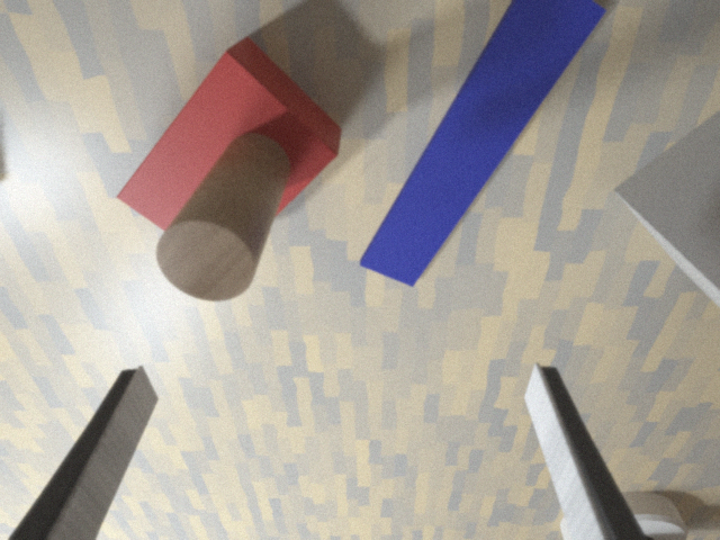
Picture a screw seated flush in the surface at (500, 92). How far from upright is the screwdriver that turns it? ~0 deg.
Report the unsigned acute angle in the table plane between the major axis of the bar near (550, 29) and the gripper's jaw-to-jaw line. ~63 deg.
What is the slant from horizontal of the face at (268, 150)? ~90 deg.
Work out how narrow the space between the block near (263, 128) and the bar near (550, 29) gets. ~3.5 centimetres.
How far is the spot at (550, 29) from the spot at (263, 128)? ~10.6 centimetres.
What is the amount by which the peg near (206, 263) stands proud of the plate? ~6.2 centimetres.
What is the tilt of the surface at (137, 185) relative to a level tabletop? ~0 deg.
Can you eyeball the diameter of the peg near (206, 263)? ~2.4 centimetres.
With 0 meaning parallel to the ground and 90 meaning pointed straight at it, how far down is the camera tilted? ~55 deg.
